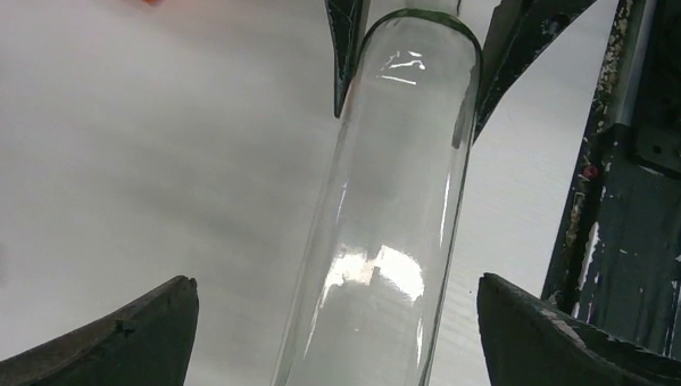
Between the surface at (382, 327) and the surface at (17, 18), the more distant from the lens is the surface at (17, 18).
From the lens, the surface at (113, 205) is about 30.3cm away.
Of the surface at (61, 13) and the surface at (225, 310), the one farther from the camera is the surface at (61, 13).
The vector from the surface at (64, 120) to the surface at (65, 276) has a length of 10.3cm.
